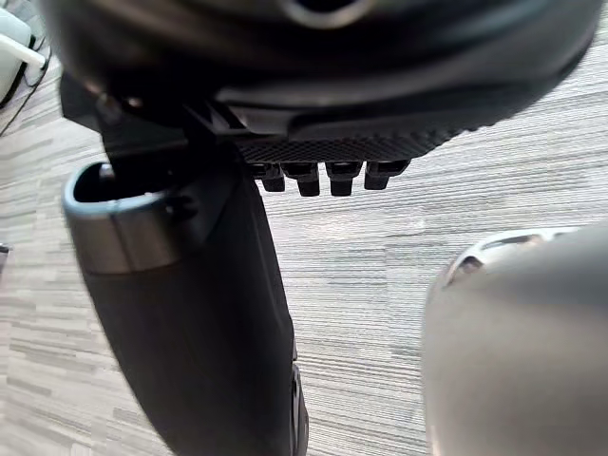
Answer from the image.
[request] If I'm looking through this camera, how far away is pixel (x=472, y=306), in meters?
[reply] Roughly 0.153 m.
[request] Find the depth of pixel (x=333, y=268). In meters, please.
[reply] Roughly 0.624 m.
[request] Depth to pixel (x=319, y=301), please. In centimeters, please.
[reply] The camera is 62.6 cm from pixel (x=319, y=301).
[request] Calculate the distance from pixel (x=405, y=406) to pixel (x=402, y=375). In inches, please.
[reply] roughly 2.1 in
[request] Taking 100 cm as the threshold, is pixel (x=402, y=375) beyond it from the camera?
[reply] no
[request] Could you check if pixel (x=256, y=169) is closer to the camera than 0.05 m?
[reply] no
